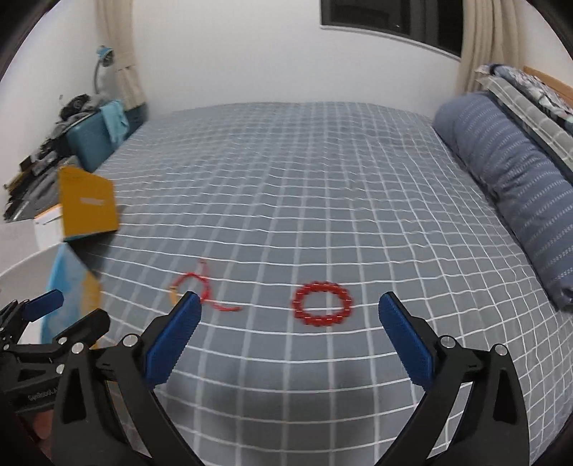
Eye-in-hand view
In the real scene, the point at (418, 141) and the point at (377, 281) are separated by 672 mm, point to point.
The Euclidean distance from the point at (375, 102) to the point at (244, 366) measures 1091 mm.
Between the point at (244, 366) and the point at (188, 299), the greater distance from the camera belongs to the point at (244, 366).
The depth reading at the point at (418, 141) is 686 mm.
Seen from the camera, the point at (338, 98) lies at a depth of 866 mm.
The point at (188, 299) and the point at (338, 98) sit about 1045 mm from each other.
